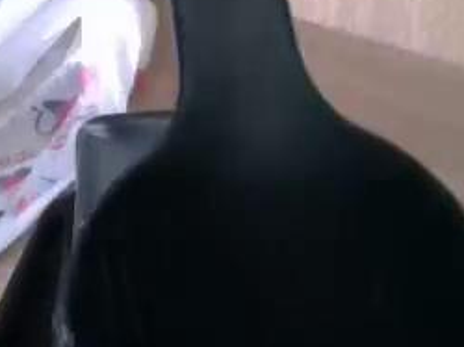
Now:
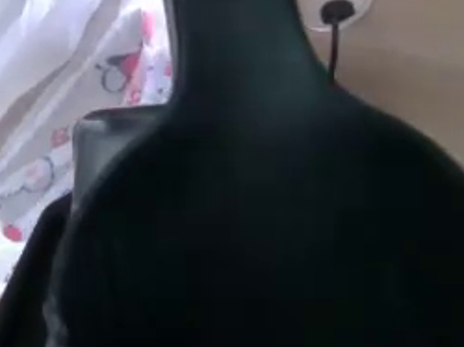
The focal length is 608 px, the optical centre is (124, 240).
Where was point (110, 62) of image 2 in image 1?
[46, 105]
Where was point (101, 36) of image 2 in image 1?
[43, 79]
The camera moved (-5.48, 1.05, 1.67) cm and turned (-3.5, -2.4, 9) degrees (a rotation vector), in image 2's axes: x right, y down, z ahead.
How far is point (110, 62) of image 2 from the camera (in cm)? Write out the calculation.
Same point in image 1: (46, 105)
Lens distortion: small
With the camera's turn undone = (46, 105) rotated by (3.5, 2.4, -9) degrees = (47, 79)
Disparity in x = 47 - 110 = -63 px
Pixels from centre = 47 - 124 = -77 px
Depth = (focal length * move right - pixels from centre * move ahead) / disparity = (608 * (-5.48) - (-77) * 1.67) / (-63) = (-3331.84 - (-128.59)) / (-63) = -3203.25 / (-63) = 50.8 cm
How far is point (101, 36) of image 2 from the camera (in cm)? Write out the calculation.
Same point in image 1: (43, 79)
Lens distortion: small
With the camera's turn undone = (43, 79) rotated by (3.5, 2.4, -9) degrees = (40, 53)
Disparity in x = 40 - 101 = -61 px
Pixels from centre = 40 - 124 = -84 px
Depth = (focal length * move right - pixels from centre * move ahead) / disparity = (608 * (-5.48) - (-84) * 1.67) / (-61) = (-3331.84 - (-140.28)) / (-61) = -3191.56 / (-61) = 52.3 cm
